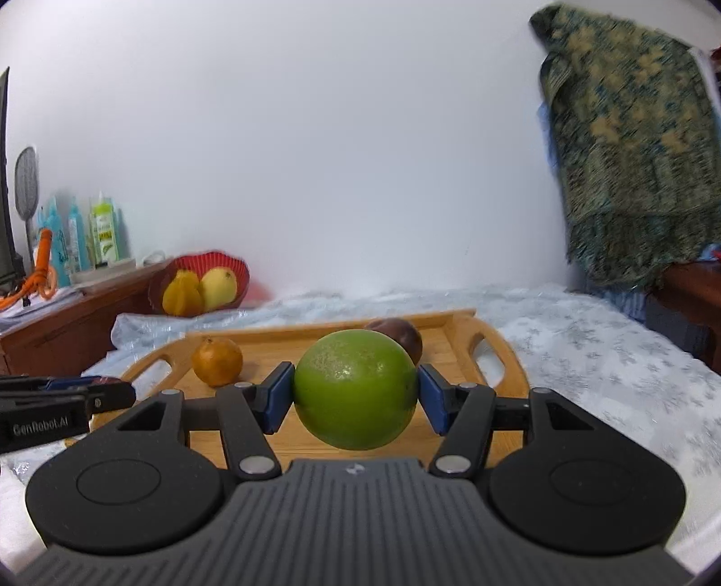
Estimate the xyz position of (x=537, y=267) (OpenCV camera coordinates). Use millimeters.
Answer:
(410, -47, 685)

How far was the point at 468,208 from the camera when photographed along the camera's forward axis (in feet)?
2.22

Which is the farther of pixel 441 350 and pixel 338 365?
pixel 441 350

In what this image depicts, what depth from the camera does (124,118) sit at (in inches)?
27.58

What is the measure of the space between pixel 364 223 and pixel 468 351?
46.0 centimetres

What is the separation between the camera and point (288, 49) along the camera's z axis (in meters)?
0.63

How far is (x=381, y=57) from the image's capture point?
2.009 feet

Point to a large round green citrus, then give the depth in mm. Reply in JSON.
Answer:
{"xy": [355, 389], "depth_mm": 115}

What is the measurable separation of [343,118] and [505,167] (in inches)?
14.41

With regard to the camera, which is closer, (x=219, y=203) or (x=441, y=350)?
(x=441, y=350)

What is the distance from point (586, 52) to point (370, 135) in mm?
545

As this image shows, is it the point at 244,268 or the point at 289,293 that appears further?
the point at 289,293

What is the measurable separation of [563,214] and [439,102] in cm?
37.1

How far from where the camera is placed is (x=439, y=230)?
69.5cm

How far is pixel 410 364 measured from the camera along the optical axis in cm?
12.9

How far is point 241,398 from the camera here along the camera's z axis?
0.09m

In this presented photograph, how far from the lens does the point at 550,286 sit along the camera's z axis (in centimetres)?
57.9

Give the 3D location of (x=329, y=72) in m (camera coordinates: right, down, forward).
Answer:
(-0.062, -0.479, 0.634)
